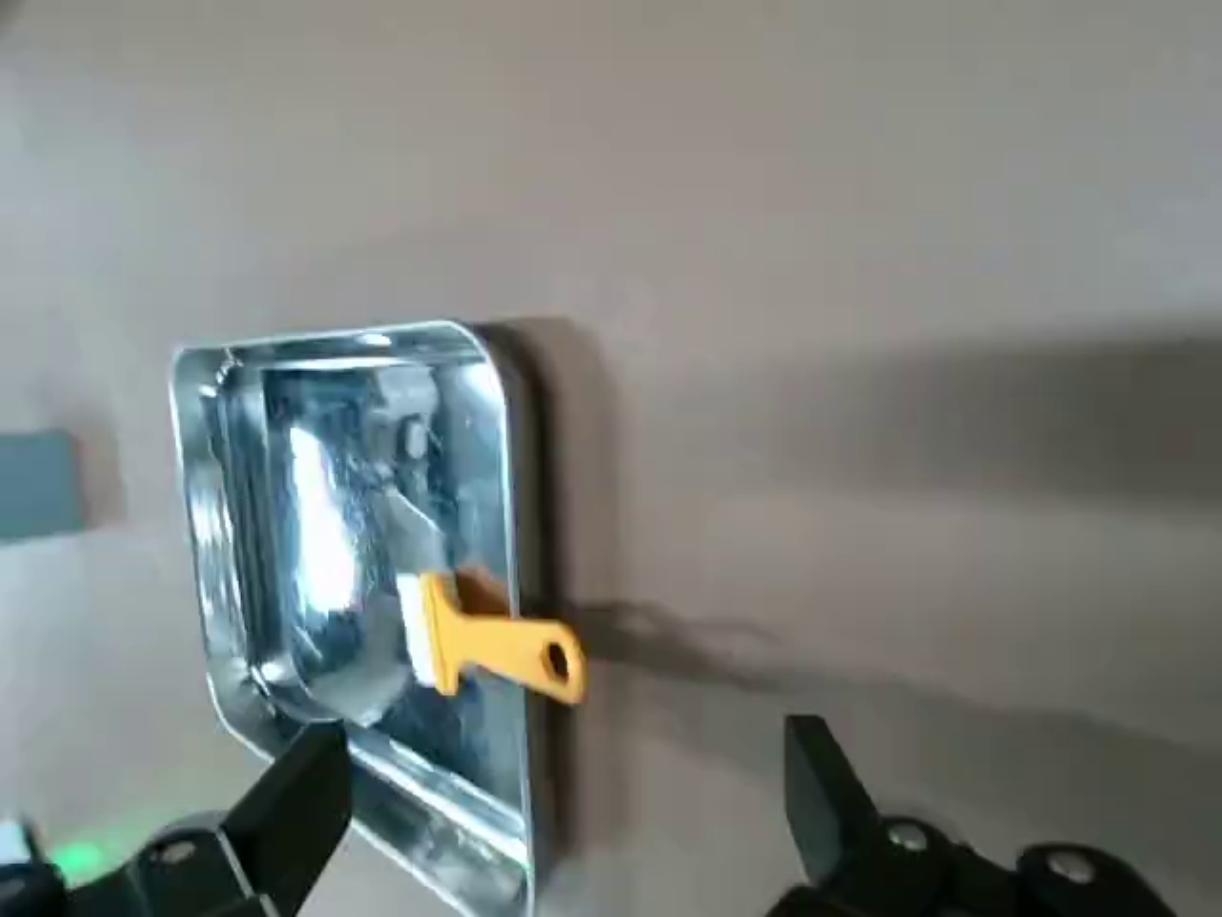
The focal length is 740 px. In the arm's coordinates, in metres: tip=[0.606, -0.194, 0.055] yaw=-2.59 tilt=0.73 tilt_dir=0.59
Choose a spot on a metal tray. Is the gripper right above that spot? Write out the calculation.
Metal tray: at (319, 440)
Spot straight below the gripper: (720, 644)
Gap right in the picture: about -0.210 m
Gap up in the picture: about 0.040 m
Picture right, in the arm's axes = (cos(yaw), sin(yaw)) = (cos(-2.59), sin(-2.59)) = (-0.852, -0.524)
Picture up, in the arm's axes = (-sin(yaw), cos(yaw)) = (0.524, -0.852)
Move = gap right * picture right + gap up * picture up = -0.210 * (-0.852, -0.524) + 0.040 * (0.524, -0.852) = (0.200, 0.076) m
New position = tip + move = (0.606, -0.194) + (0.200, 0.076) = (0.806, -0.118) m
Distance to move = sqrt(0.200^2 + 0.076^2) = 0.214 m
Lined up (within 0.02 m)? 0.214 >= 0.02, so no
